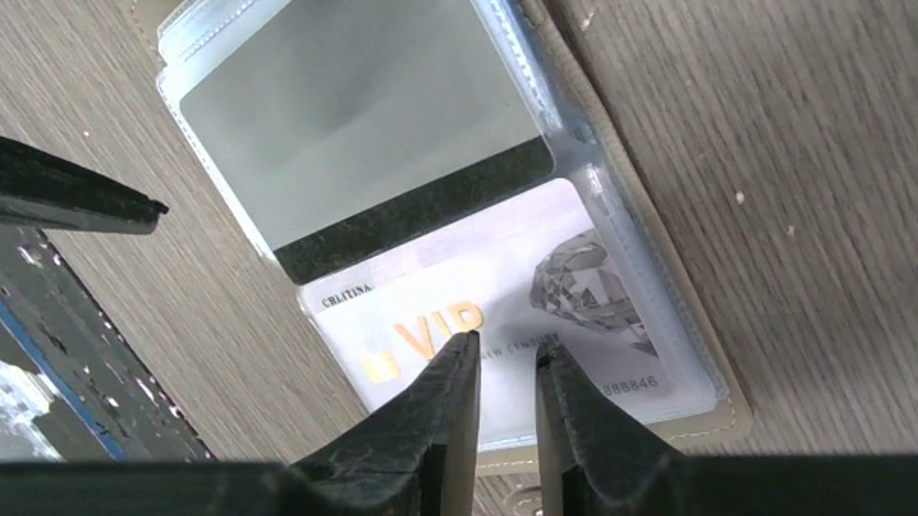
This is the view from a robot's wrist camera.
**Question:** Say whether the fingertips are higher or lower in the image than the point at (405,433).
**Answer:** higher

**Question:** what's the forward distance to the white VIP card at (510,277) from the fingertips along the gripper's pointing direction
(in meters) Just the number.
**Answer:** 0.01

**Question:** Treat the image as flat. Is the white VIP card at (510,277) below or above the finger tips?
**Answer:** above

